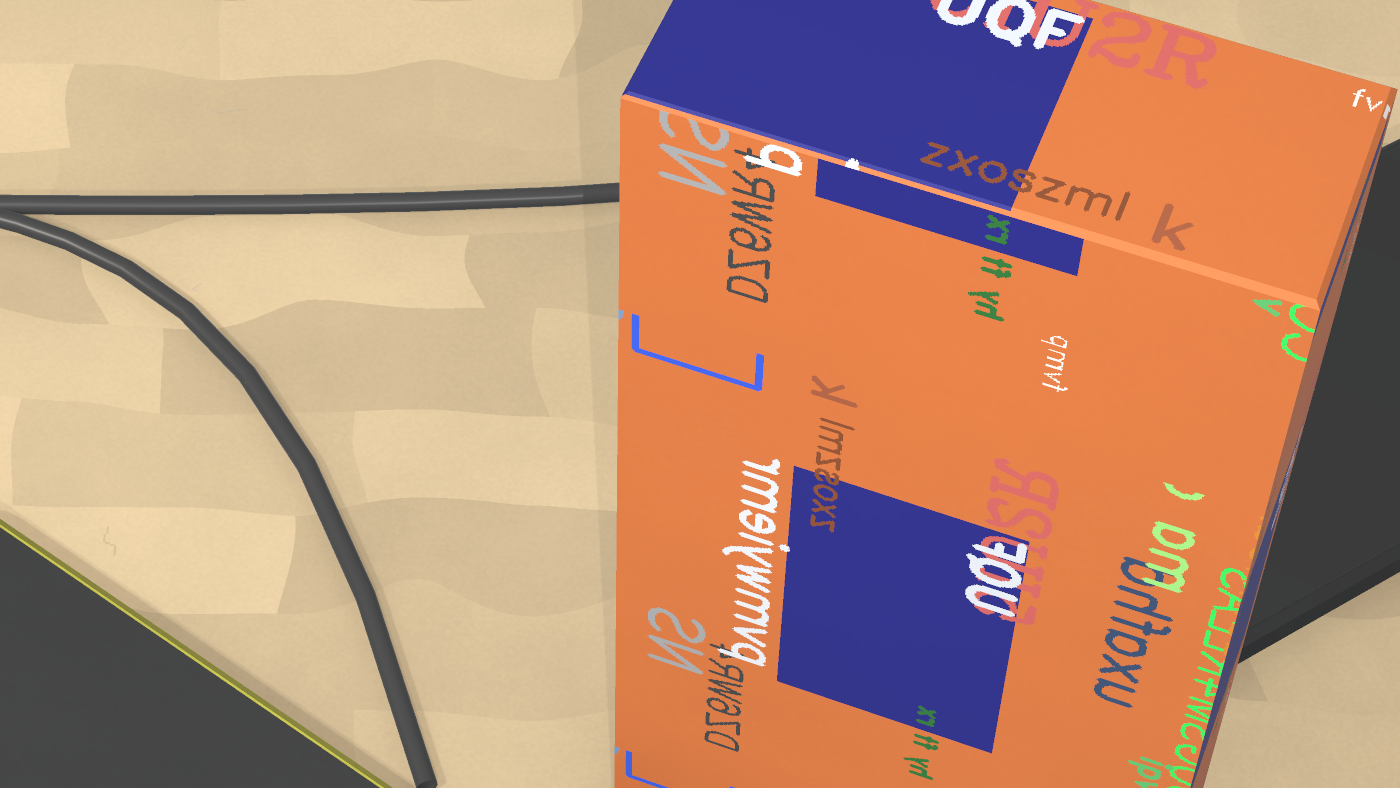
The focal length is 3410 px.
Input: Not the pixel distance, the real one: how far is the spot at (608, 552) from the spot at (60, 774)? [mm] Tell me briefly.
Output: Approximately 101 mm.
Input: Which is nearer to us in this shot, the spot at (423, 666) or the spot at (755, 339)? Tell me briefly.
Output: The spot at (755, 339) is nearer the lens.
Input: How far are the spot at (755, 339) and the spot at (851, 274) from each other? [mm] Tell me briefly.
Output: 22 mm or so.
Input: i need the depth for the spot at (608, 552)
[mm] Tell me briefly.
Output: 588 mm or so.
